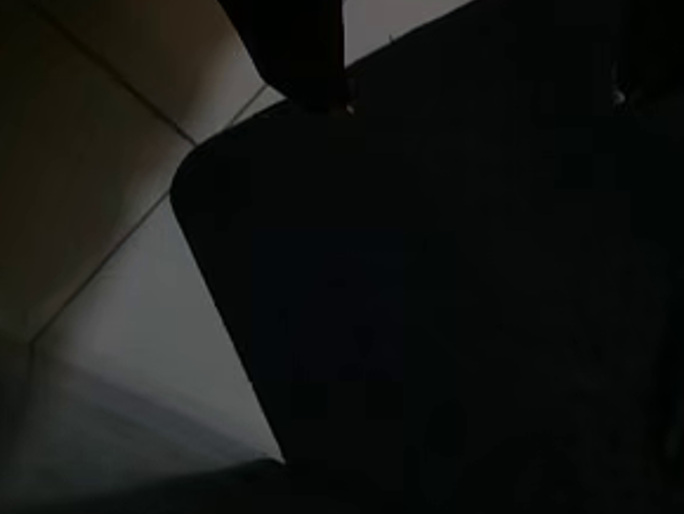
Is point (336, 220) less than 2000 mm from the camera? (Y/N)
Y
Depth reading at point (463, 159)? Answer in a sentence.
That's 678 mm.
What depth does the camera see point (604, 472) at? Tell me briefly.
Around 600 mm.
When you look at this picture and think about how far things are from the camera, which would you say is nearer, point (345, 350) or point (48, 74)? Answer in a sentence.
Point (345, 350) is closest.
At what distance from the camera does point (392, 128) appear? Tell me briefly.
702 mm from the camera.
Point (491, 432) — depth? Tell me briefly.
Depth: 630 mm.
